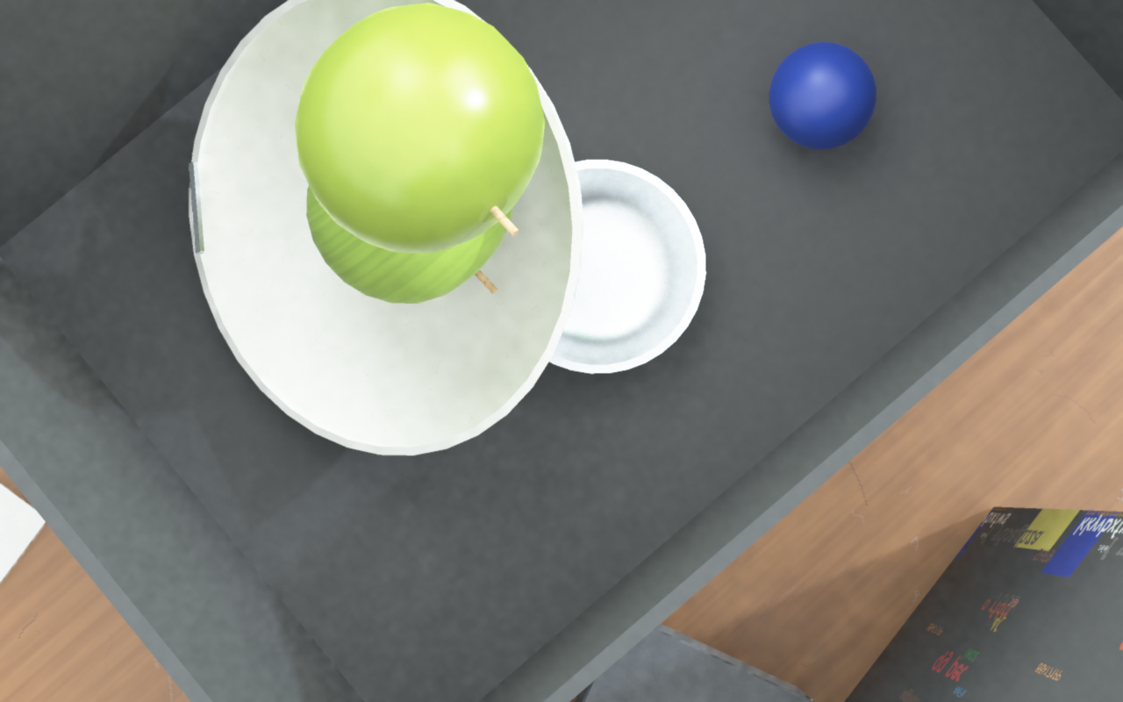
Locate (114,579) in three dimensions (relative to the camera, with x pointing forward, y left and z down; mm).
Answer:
(412, 121, 62)

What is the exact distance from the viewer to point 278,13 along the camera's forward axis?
533 mm

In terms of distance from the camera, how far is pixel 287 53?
550 millimetres

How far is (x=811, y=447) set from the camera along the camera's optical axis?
1.556ft

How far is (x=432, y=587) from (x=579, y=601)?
2.20 inches

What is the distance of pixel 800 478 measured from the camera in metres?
0.42

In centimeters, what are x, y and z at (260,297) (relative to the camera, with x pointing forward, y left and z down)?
(57.8, 11.4, -2.0)

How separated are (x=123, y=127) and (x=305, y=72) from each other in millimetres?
76

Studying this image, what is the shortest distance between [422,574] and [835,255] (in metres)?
0.20

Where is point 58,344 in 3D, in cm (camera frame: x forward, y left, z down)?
(56.5, 18.6, -0.2)

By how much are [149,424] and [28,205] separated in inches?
3.69

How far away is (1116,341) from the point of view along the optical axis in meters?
0.59

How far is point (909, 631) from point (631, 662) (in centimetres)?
10.7

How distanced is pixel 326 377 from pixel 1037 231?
0.876 feet

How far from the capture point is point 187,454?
0.58m

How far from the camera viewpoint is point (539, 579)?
0.58 meters

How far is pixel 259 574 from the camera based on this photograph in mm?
576

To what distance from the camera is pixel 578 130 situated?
23.33 inches
